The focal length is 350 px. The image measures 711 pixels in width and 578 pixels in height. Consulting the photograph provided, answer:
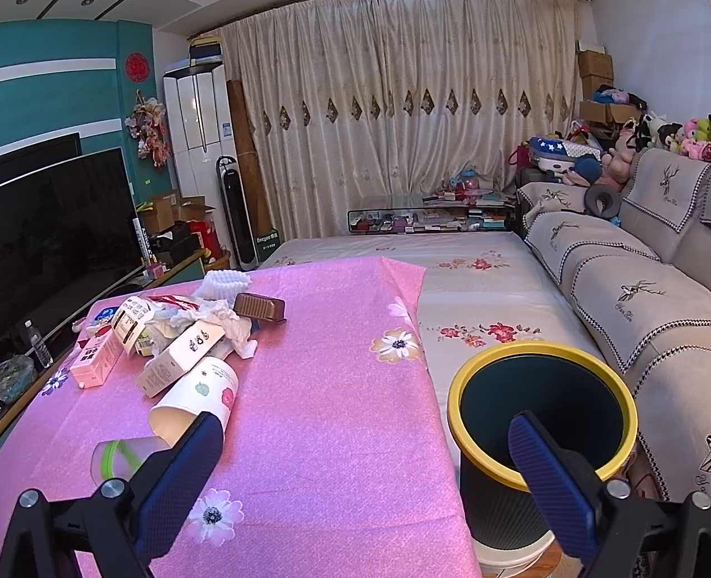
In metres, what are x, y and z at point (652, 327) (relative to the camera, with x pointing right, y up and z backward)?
(0.840, -0.085, -0.710)

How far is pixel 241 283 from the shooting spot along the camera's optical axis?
43.0 centimetres

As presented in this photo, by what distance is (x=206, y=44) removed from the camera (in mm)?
2051

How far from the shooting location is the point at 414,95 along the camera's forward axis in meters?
2.446

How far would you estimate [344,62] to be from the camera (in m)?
2.407

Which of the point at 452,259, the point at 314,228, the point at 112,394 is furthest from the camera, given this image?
the point at 314,228

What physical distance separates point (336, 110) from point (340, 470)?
287.7cm

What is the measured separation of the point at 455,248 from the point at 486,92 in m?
1.368

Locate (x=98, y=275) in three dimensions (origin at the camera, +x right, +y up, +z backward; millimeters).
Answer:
(-1523, 119, -1646)

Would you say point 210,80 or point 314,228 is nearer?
point 210,80

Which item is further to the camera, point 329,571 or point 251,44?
point 251,44

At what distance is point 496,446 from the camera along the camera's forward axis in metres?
0.461

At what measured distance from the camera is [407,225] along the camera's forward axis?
2.516 meters

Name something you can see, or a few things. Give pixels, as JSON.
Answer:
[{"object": "yellow-rimmed bin", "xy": [543, 430]}]

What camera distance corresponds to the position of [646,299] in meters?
0.797

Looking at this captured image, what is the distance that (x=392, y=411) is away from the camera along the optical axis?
0.993 feet

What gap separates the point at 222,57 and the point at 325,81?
880mm

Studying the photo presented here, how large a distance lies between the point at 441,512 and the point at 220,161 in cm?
258.9
